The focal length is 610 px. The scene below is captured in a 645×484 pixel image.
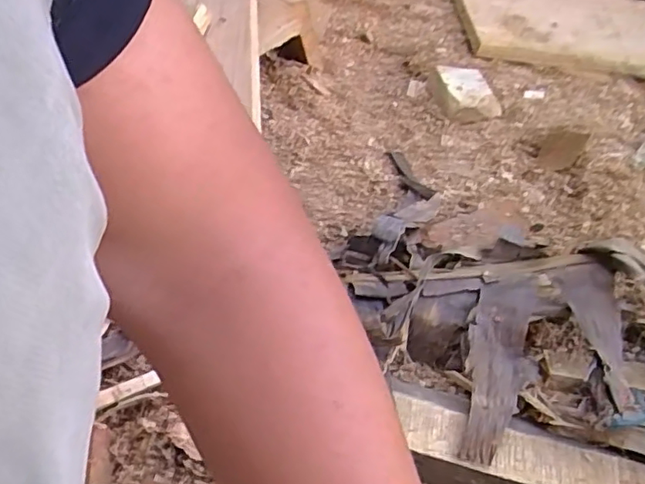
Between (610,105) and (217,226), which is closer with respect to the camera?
(217,226)

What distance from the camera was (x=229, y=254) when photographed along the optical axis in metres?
0.198

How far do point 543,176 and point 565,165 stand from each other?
27mm

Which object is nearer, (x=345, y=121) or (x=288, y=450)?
(x=288, y=450)

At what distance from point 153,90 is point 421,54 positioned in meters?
0.651

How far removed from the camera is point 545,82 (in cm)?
75.1

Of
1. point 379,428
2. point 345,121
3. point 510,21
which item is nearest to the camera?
point 379,428

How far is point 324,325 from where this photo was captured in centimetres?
21.2

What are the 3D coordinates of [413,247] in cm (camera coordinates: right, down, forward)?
(8.1, 0.4, 54.2)

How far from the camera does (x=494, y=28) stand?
29.91 inches

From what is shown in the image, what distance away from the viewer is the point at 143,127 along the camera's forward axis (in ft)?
0.537

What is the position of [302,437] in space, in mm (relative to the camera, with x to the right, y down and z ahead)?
(-7, 66, 205)

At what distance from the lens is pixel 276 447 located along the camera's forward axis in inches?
8.13

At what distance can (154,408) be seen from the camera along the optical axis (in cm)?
48.9

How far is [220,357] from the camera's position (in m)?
0.207

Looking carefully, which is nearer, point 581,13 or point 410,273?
point 410,273

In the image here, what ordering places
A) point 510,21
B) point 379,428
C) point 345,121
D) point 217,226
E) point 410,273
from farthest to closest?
point 510,21 → point 345,121 → point 410,273 → point 379,428 → point 217,226

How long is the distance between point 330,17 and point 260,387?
672 millimetres

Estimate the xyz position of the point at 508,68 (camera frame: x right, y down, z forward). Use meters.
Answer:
(0.228, -0.214, 0.750)

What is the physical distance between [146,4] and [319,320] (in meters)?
0.113

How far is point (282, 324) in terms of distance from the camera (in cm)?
20.5

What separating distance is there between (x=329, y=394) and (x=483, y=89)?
570 mm

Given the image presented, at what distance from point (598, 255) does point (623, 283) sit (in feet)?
0.318
